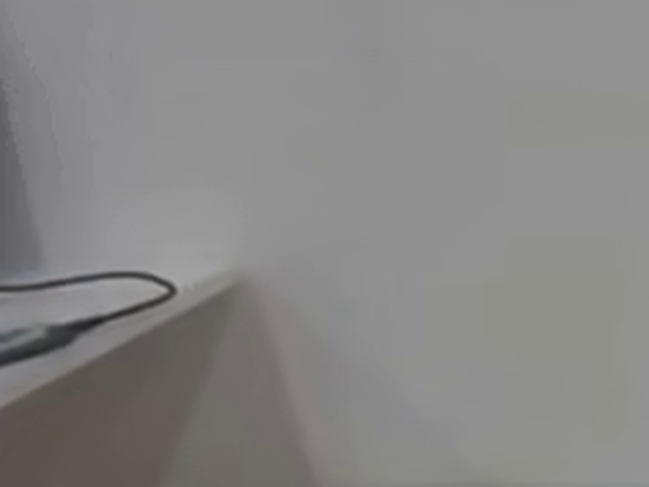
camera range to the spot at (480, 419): 72 cm
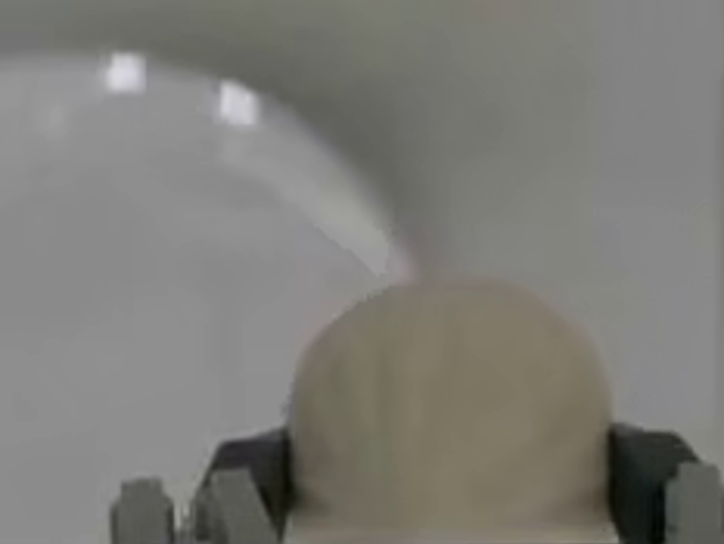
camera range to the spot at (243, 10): 46 cm
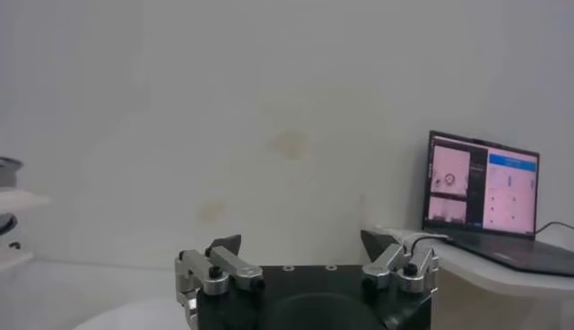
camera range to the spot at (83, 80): 61 cm
